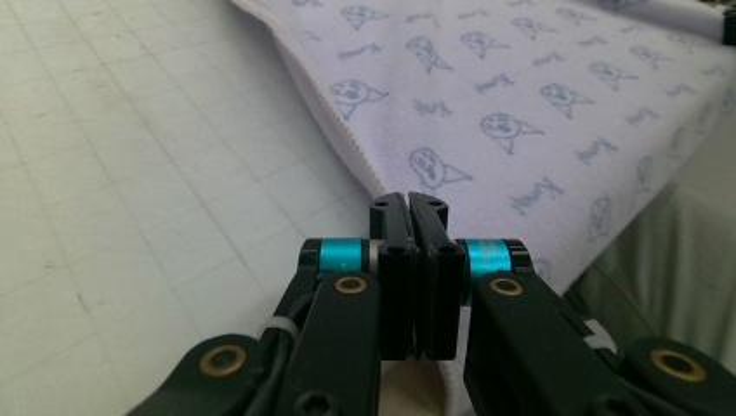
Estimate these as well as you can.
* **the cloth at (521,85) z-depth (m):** 0.206
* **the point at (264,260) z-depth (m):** 0.117
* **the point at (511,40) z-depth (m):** 0.239
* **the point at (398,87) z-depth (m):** 0.186
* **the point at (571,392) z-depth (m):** 0.048
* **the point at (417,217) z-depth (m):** 0.092
